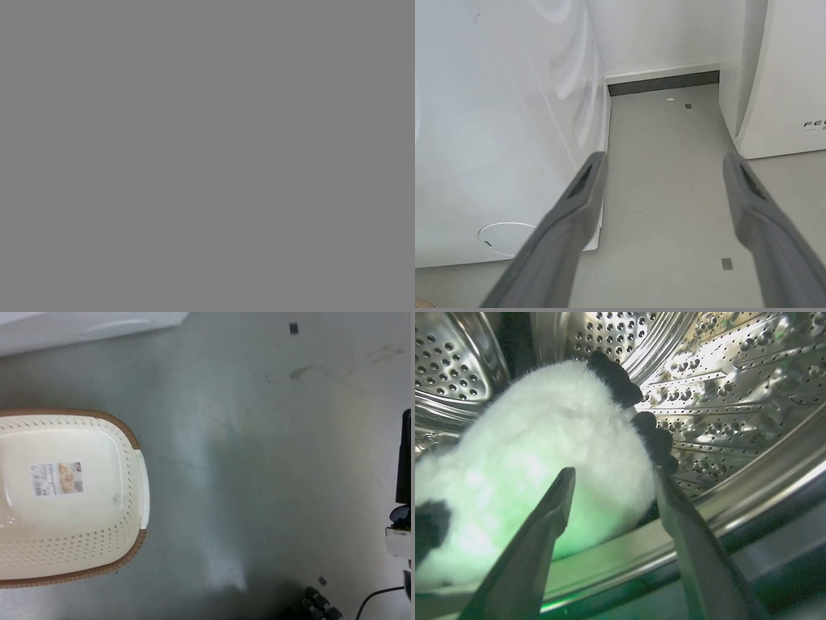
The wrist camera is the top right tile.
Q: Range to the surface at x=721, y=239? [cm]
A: 50.3 cm
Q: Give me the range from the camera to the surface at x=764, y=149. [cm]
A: 57.3 cm
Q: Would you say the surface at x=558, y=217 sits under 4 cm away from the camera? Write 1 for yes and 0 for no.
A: 0
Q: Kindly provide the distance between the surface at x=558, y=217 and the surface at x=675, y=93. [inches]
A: 32.2 in
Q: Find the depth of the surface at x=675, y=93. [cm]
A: 85.7 cm
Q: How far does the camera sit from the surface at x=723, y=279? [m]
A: 0.455 m
